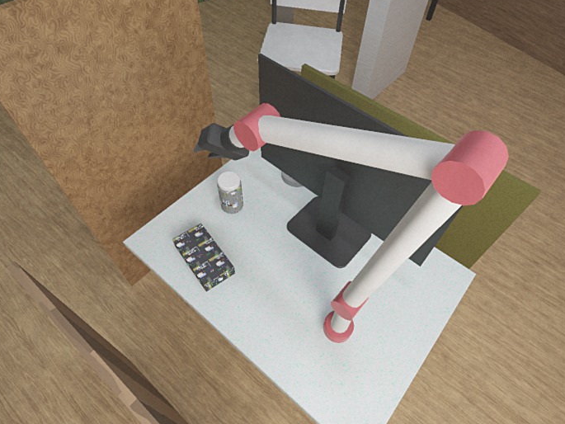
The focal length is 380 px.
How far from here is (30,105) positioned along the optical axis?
97.7 centimetres

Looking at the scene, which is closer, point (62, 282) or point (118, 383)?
point (118, 383)

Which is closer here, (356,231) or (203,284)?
(203,284)

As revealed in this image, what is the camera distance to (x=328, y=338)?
96.0cm

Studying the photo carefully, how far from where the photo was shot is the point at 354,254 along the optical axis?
1097 millimetres

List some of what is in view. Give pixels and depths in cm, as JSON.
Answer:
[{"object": "box", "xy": [204, 256], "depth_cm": 104.7}, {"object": "jar", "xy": [230, 192], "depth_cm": 108.9}]

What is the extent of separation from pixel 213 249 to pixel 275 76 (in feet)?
1.597

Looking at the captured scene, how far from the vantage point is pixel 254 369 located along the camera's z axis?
1580mm

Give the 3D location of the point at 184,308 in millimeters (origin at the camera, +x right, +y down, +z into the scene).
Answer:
(-436, 427, 1722)

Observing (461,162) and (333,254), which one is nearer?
(461,162)

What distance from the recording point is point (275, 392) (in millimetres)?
1532

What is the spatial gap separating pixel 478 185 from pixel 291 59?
1850 millimetres

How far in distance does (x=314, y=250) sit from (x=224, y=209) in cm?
29.9

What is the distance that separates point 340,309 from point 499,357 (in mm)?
1224

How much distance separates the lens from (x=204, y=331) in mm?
1665

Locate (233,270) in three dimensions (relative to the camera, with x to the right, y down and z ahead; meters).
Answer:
(-0.134, 0.160, 1.045)

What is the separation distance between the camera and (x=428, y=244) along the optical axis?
2.864 ft

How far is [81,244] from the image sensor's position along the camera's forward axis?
74.57 inches
